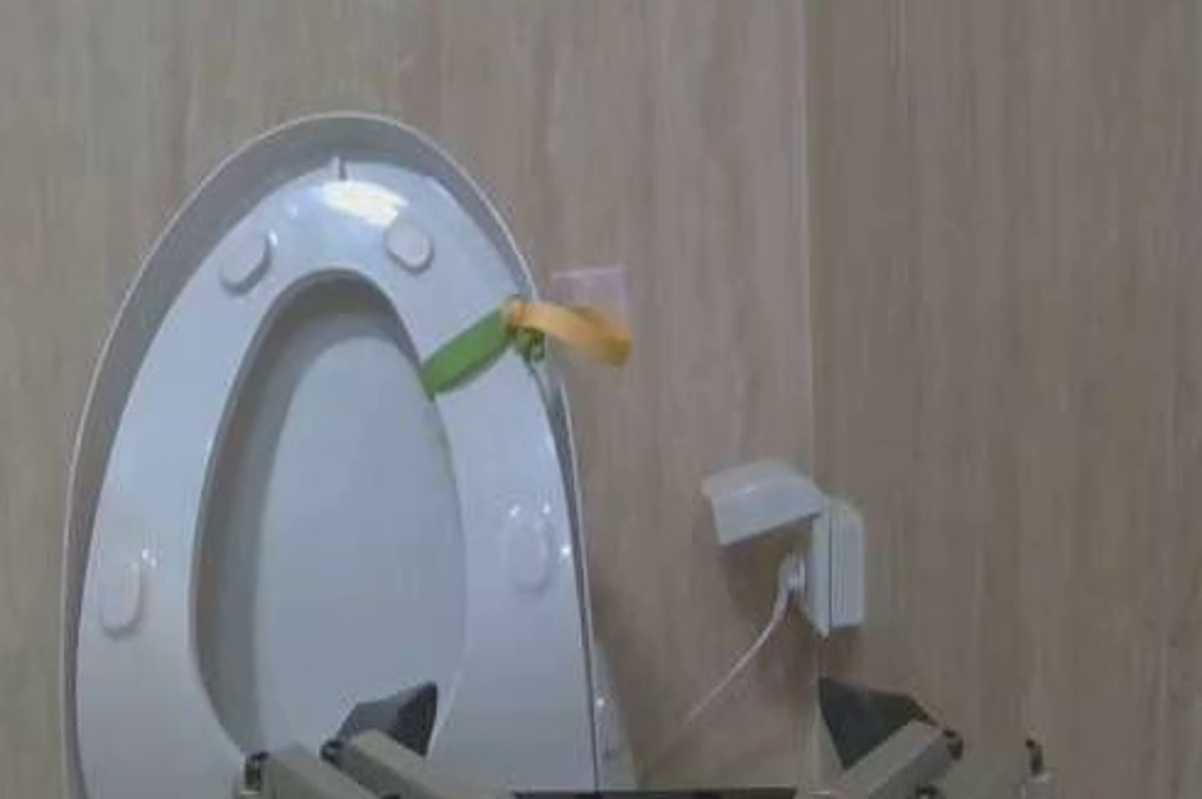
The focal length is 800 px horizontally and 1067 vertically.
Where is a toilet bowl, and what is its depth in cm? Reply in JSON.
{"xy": [307, 537], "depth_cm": 63.3}
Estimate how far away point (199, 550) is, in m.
0.58
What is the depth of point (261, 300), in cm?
60.8
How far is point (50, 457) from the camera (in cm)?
88.0
